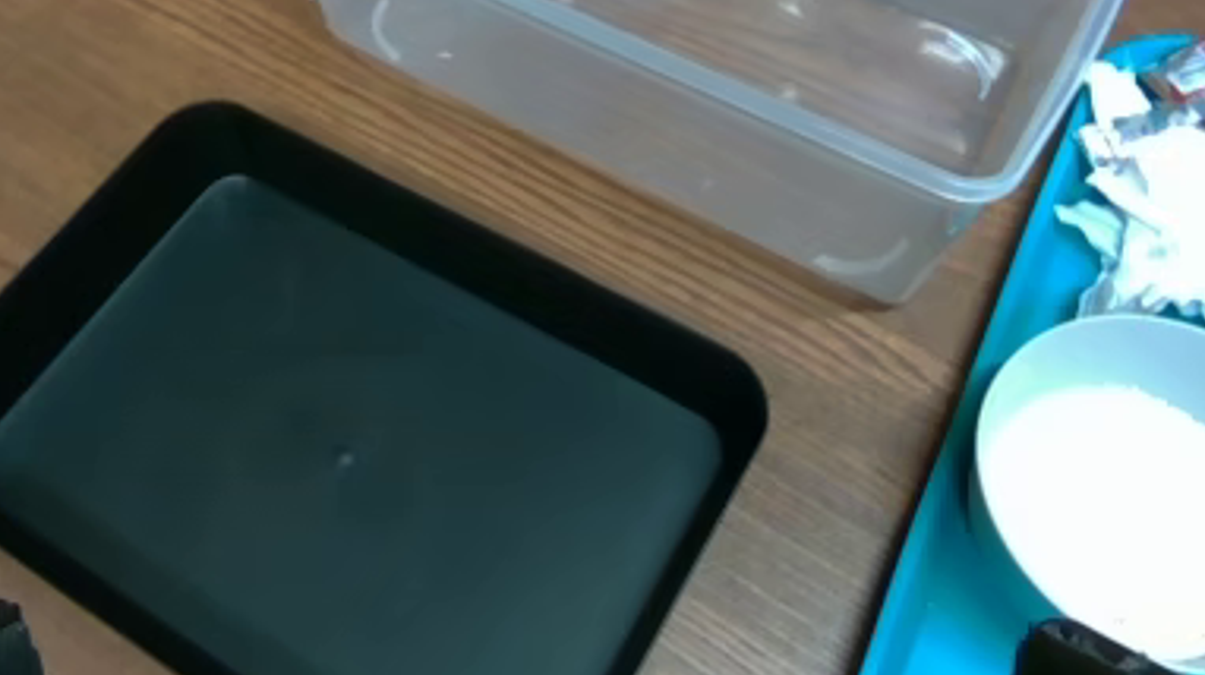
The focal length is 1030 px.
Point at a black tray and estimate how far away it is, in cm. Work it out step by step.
Position in the image: (358, 452)
Edge pixels: (3, 293), (651, 639)
Apparent size = √((651 - 3)² + (639 - 293)²) = 735 px
Real size ≈ 27.2 cm
Depth = focal length × real size / apparent size = 1030 × 27.2 / 735 = 38.1 cm
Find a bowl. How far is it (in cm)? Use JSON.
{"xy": [1149, 354], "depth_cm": 36.0}
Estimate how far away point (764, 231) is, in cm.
41.8
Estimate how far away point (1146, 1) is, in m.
0.490
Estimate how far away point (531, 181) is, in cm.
45.0
